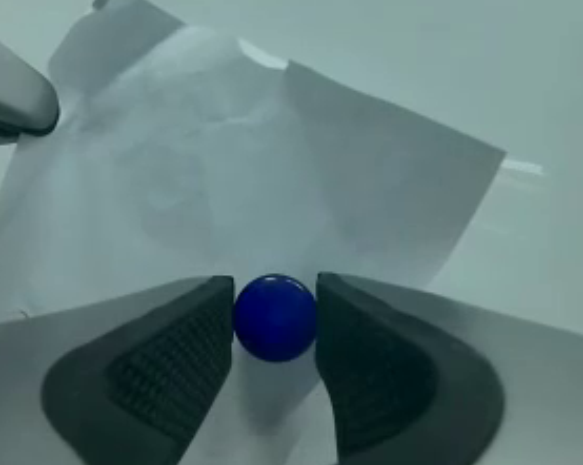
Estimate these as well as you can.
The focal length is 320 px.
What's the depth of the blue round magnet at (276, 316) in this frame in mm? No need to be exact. 117mm.
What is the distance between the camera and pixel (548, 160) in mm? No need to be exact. 118mm.
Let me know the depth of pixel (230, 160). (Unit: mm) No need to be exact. 136mm.
